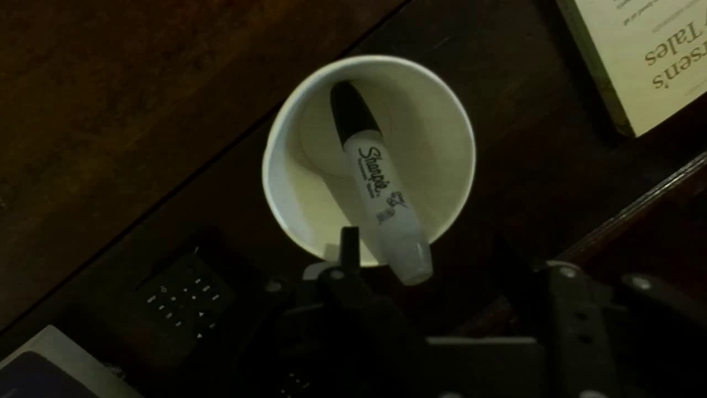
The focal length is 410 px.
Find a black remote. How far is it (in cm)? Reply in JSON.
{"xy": [185, 298], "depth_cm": 26.5}
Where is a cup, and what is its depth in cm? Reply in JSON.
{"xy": [444, 135], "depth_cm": 19.9}
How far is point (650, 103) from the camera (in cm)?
27.0
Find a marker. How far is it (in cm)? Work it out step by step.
Pixel: (381, 182)
Edges: (358, 192), (397, 175)
Size in pixels = √((397 - 358)² + (192 - 175)²) = 43 px
Actual size ≈ 2.1 cm
Depth = focal length × actual size / size in pixels = 410 × 2.1 / 43 = 20.0 cm
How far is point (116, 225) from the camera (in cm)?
27.6
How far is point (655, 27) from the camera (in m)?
0.252
